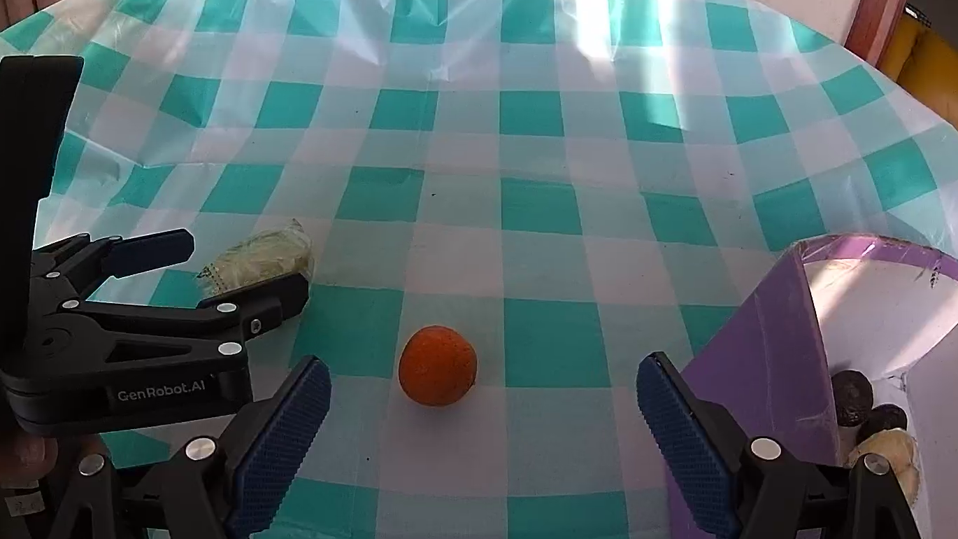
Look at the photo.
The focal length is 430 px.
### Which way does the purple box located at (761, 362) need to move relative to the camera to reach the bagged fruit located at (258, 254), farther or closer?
farther

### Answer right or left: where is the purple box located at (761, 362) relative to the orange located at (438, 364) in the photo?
right

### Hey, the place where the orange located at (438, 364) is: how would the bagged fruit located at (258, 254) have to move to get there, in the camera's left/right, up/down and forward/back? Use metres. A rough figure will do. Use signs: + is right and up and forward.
(0.09, -0.05, -0.02)

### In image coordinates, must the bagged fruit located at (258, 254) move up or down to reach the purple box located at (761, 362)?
down

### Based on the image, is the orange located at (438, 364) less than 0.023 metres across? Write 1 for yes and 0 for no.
0

